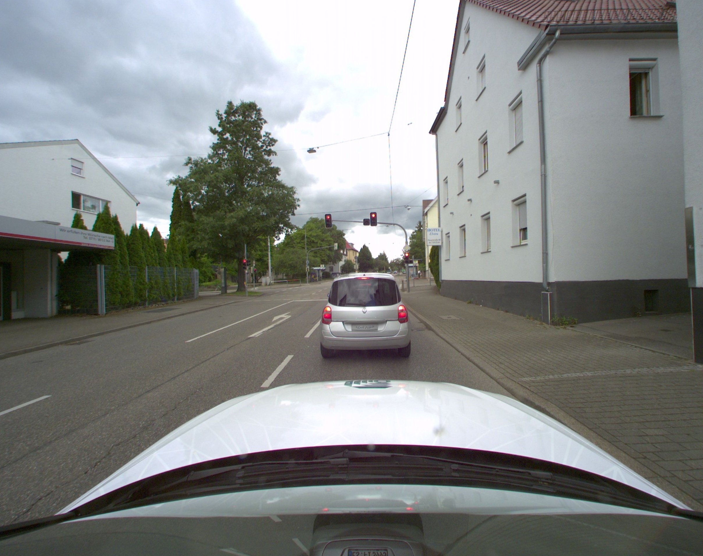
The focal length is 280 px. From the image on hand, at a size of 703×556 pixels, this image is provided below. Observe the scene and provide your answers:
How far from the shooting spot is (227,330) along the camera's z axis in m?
8.61

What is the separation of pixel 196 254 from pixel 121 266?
572 inches

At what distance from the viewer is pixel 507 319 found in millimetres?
7743

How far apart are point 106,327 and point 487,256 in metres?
13.6

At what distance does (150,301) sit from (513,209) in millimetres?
17342

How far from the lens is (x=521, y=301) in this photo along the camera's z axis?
27.0 feet

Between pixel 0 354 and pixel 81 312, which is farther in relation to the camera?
pixel 81 312

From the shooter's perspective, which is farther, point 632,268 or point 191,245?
point 191,245

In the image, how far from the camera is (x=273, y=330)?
813cm

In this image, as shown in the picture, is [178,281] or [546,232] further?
[178,281]

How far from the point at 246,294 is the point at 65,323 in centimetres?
1414

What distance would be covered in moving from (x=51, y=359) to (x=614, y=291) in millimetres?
12884

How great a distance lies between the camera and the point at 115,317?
12179 millimetres

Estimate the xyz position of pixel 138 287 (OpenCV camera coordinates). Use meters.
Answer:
(-10.49, 0.46, 14.45)

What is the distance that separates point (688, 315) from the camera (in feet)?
12.7

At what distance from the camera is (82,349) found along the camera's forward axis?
713 centimetres

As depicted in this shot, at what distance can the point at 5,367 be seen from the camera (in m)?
5.96

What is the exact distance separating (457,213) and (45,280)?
18.2 m

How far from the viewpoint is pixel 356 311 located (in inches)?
190

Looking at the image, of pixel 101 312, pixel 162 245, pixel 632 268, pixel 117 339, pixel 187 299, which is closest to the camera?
pixel 632 268

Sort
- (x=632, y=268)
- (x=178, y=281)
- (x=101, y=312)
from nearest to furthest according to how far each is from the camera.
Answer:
(x=632, y=268) < (x=101, y=312) < (x=178, y=281)

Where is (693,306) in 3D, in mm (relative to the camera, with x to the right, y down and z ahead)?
(4837, 405, 3782)

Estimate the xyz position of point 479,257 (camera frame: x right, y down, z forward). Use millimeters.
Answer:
(5089, -795, 10921)
